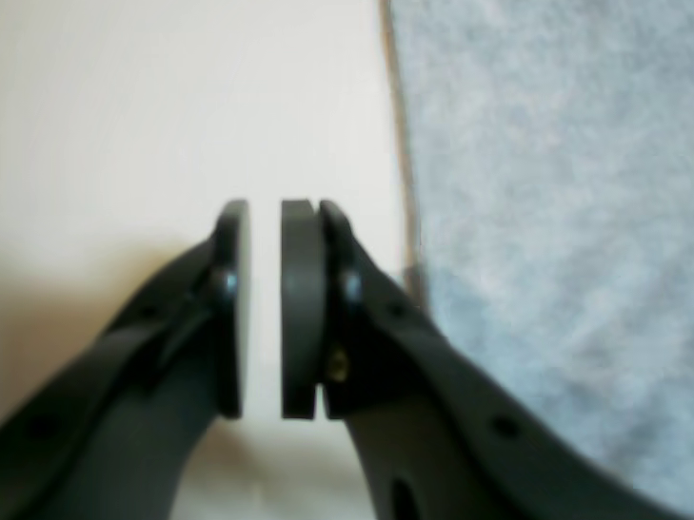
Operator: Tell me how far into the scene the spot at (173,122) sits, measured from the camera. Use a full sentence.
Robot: From the viewpoint of this photo, the spot at (173,122) is 20.0 cm away.
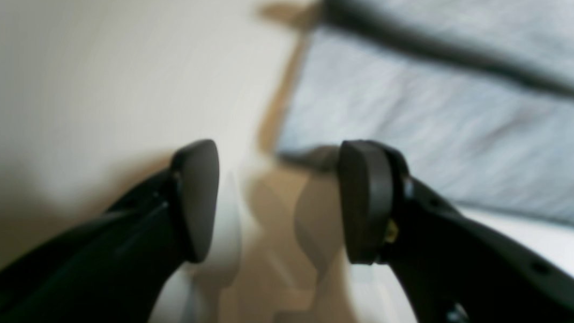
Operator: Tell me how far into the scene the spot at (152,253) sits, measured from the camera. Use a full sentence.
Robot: From the viewpoint of this photo, the spot at (152,253) is 7.3 cm away.
